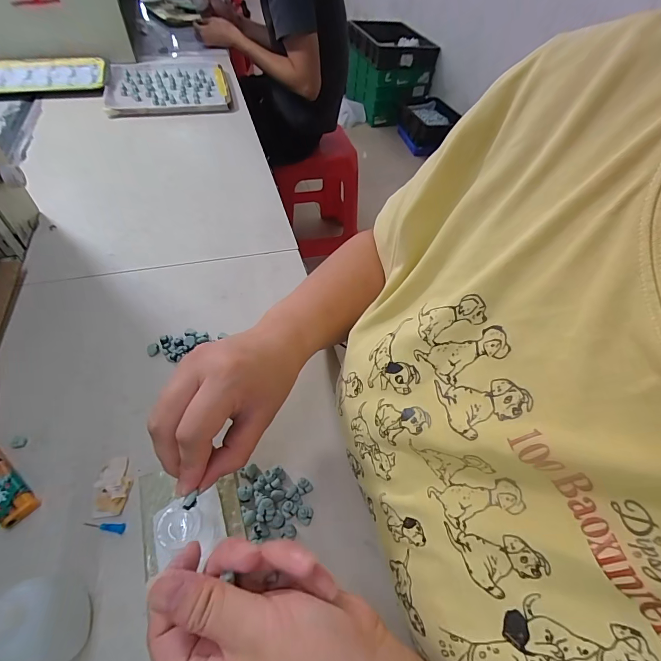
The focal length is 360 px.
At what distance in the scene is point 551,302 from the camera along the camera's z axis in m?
0.167

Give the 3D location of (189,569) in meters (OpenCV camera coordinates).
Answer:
(-0.069, 0.117, 0.176)

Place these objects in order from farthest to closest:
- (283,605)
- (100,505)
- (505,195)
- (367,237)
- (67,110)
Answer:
(67,110) → (367,237) → (100,505) → (505,195) → (283,605)

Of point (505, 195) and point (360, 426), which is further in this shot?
point (360, 426)

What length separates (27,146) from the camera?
0.601m

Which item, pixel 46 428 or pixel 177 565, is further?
pixel 46 428

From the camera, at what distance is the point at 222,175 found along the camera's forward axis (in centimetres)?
59.2

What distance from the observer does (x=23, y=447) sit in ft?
0.971

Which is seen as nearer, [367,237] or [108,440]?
[108,440]

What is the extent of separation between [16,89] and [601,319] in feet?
3.474

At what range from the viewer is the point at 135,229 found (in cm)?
48.5

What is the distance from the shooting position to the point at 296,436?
316mm

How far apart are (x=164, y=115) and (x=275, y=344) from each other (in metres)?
0.701

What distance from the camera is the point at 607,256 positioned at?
0.498ft

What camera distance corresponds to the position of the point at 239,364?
8.05 inches

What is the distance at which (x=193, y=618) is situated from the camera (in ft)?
0.520

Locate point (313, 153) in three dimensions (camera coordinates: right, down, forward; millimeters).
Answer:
(-59, -623, 1260)

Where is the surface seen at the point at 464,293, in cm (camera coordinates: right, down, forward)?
(7.4, -2.1, 19.7)

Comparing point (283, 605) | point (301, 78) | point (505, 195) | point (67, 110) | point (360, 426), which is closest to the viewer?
point (283, 605)

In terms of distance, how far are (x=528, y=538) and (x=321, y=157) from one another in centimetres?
130.2

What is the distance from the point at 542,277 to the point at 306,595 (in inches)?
7.45

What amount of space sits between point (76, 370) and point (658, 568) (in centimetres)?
42.9

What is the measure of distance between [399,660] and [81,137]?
0.817m
